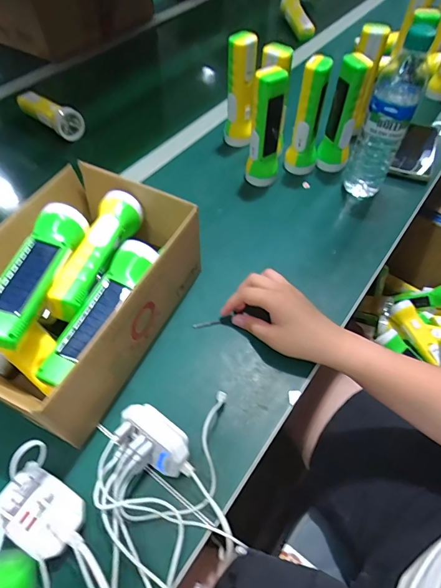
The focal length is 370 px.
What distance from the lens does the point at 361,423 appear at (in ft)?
1.740

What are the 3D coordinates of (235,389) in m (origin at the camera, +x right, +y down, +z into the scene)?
(0.016, 0.107, 0.414)

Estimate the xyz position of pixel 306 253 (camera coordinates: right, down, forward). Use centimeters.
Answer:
(12.5, -5.9, 53.8)

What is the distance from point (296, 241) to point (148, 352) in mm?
265

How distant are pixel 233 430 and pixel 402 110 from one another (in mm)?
448

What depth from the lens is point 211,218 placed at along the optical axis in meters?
0.589

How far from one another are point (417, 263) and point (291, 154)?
1.996ft

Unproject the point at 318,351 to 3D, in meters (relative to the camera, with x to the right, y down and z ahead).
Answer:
(0.108, 0.064, 0.408)

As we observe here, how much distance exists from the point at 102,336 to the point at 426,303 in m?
0.833

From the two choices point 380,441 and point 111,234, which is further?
point 380,441

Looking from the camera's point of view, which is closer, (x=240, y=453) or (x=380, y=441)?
(x=240, y=453)

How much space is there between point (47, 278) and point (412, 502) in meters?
0.487

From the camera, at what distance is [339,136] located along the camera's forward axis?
1.903ft

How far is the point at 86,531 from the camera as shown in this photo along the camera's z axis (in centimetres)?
32.4

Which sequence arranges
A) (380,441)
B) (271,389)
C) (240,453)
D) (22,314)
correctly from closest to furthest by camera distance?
(22,314)
(240,453)
(271,389)
(380,441)

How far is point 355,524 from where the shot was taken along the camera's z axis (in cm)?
46.3

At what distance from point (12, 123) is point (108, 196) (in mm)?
472

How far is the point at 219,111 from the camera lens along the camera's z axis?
65.4 centimetres

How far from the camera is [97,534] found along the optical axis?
0.327 metres

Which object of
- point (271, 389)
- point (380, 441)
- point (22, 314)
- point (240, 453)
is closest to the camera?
point (22, 314)

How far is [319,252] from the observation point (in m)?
0.534

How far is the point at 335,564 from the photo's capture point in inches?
20.79
